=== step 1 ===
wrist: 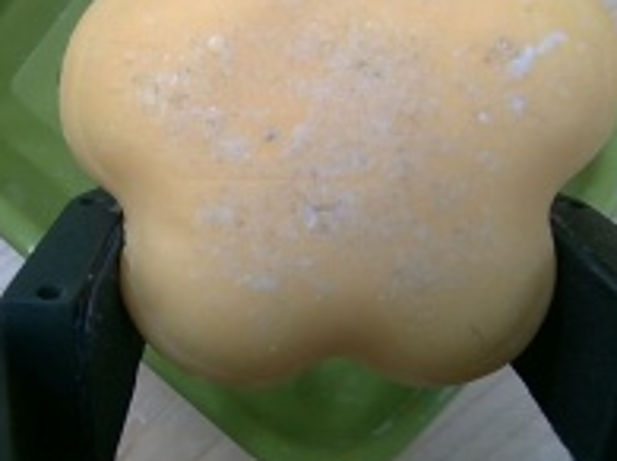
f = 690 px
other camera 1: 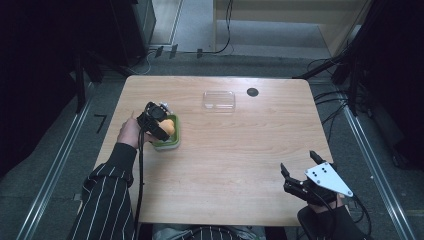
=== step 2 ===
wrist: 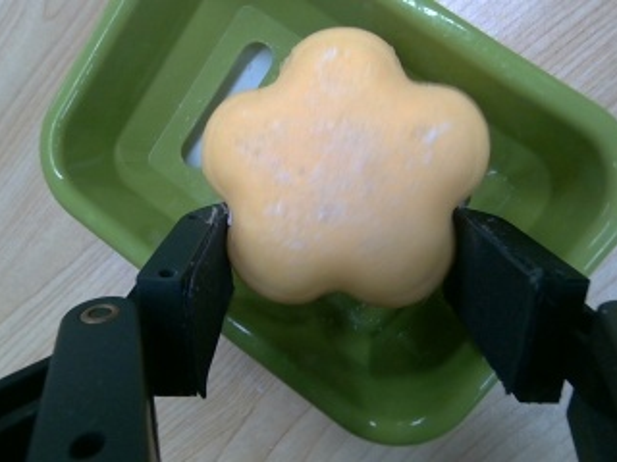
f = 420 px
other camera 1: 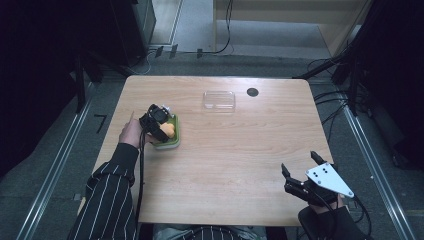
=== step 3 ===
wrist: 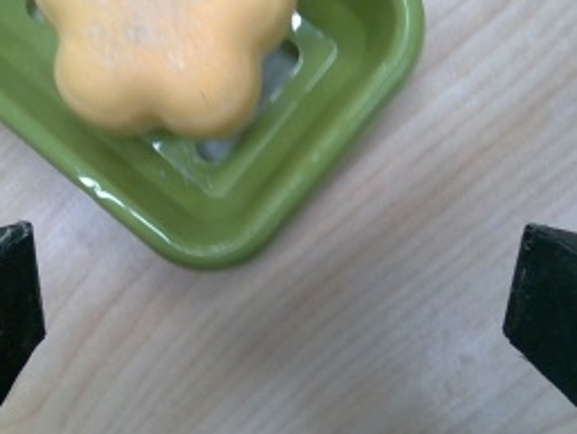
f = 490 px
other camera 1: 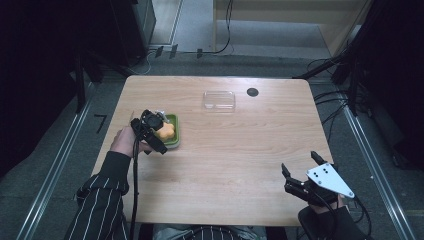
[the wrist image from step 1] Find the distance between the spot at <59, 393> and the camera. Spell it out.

Seventy-one millimetres.

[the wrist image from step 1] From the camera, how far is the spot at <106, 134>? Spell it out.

Seventy-six millimetres.

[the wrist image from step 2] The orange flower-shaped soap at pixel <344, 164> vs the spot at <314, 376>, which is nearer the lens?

The orange flower-shaped soap at pixel <344, 164>.

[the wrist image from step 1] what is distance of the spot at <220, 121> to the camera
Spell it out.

Seventy-four millimetres.

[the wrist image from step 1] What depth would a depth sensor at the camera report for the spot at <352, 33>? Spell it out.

Seventy-four millimetres.

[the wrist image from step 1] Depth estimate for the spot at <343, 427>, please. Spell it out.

One hundred thirty-two millimetres.

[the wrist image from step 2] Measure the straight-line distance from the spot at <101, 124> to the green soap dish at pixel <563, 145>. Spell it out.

One hundred twenty-two millimetres.

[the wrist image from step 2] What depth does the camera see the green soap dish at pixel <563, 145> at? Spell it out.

Ninety-nine millimetres.

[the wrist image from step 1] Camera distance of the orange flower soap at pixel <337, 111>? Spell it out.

Seventy-four millimetres.

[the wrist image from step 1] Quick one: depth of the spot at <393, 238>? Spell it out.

Seventy-six millimetres.

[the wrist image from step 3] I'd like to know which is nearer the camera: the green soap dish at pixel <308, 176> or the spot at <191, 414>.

The green soap dish at pixel <308, 176>.

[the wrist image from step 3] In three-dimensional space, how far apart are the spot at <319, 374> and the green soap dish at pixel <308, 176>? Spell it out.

Seventy-five millimetres.

